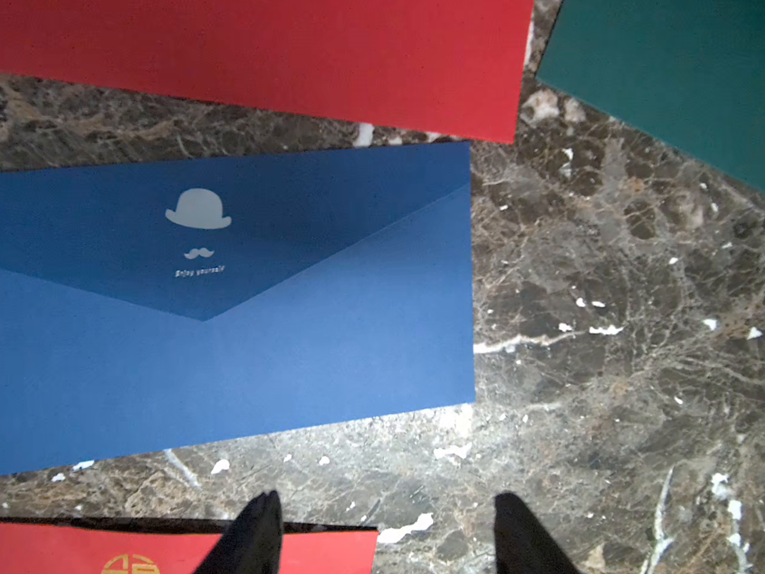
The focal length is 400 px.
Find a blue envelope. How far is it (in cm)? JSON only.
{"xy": [186, 321], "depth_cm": 16.4}
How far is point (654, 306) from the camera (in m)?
0.20
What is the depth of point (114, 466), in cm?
17.2
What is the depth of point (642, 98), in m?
0.17
